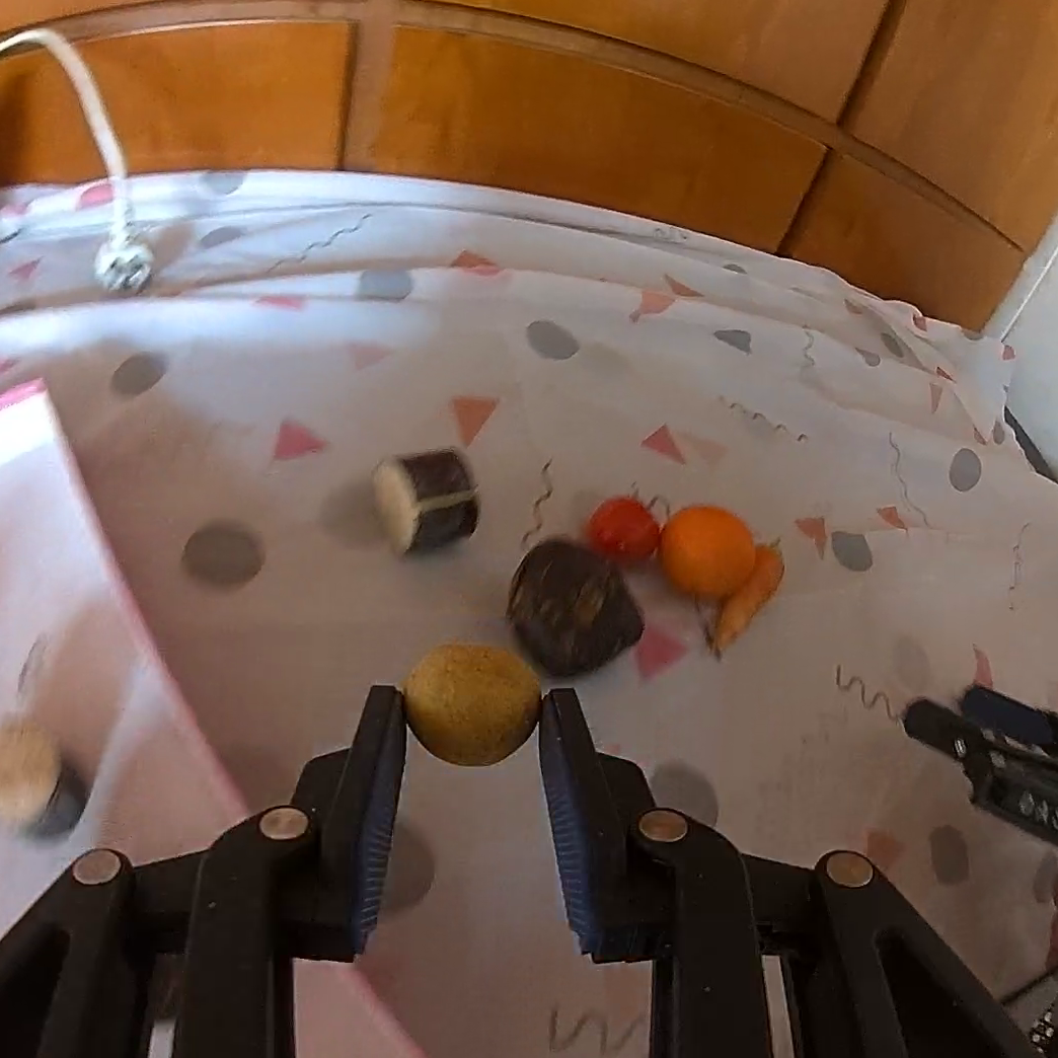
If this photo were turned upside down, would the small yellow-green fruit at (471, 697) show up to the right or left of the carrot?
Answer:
Right.
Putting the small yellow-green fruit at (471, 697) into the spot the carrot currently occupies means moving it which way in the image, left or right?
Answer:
Right.
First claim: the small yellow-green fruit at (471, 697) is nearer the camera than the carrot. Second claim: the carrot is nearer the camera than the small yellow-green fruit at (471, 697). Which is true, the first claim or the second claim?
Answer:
The first claim.
